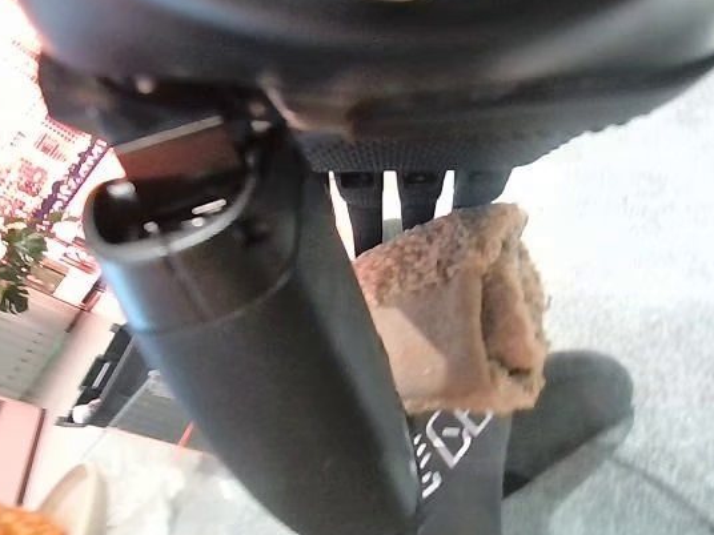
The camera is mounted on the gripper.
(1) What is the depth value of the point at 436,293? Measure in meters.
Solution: 0.126 m.
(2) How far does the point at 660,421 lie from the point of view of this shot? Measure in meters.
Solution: 0.387 m.
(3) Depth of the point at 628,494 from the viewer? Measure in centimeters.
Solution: 37.8 cm.
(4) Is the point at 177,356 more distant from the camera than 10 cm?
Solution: No.
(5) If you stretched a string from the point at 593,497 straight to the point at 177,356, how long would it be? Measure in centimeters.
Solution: 48.4 cm.
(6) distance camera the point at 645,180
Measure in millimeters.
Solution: 538 mm.
